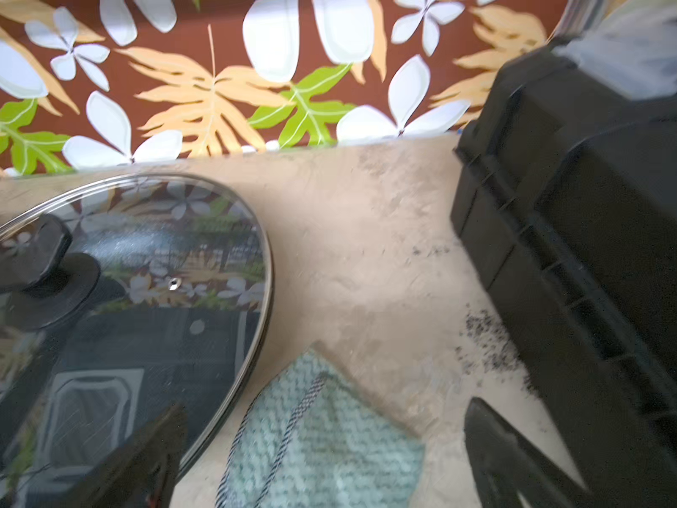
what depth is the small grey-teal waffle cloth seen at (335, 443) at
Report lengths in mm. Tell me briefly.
226 mm or so.
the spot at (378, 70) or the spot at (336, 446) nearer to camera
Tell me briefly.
The spot at (336, 446), I think.
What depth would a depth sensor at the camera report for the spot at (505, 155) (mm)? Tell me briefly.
Around 248 mm.
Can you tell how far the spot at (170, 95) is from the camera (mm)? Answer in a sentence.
The camera is 445 mm from the spot at (170, 95).
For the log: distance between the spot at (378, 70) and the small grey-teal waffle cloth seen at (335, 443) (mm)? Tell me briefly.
About 471 mm.
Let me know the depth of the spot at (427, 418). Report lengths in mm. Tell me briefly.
Depth: 244 mm.
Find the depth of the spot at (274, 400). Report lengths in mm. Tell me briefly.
Close to 232 mm.
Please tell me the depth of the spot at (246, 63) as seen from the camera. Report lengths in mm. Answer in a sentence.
The depth is 424 mm.
